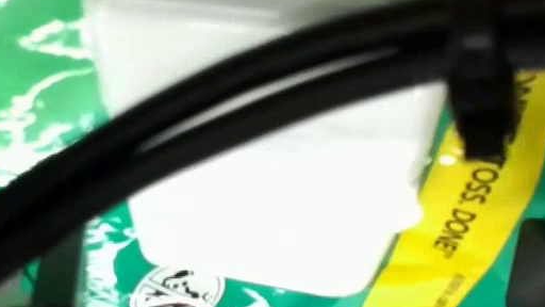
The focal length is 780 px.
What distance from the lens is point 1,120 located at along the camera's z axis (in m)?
0.16

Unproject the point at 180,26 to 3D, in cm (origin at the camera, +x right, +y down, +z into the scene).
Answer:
(-1.5, -2.0, 12.4)

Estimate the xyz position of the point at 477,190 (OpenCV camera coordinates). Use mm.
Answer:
(42, 8, 169)

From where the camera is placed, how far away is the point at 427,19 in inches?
3.91

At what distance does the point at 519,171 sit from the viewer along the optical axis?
0.16 meters

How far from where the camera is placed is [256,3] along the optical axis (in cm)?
12.2

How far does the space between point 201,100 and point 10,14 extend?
51mm

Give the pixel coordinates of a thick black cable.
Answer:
(11, 228)

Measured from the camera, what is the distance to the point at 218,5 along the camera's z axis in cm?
12.2

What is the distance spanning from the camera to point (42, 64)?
14.6 cm

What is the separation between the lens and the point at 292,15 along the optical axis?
0.402 feet

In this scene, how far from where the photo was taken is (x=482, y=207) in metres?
0.17
